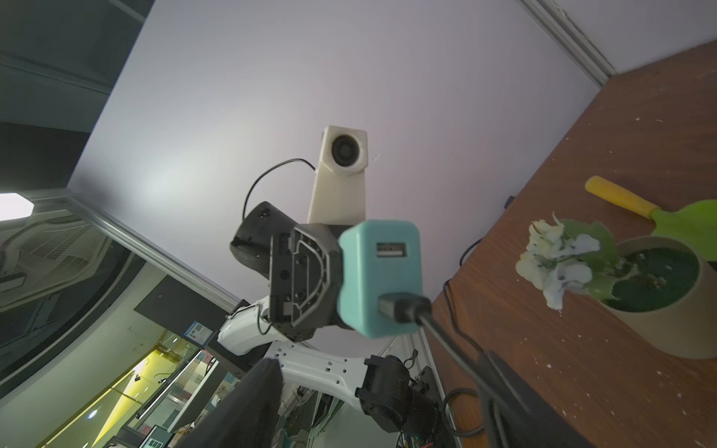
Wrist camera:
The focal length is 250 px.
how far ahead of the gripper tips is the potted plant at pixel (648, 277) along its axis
124 millimetres

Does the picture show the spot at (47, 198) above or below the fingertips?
above

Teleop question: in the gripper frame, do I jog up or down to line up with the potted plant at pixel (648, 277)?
down

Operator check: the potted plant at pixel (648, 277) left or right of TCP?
right

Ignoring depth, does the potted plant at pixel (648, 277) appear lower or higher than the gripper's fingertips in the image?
higher

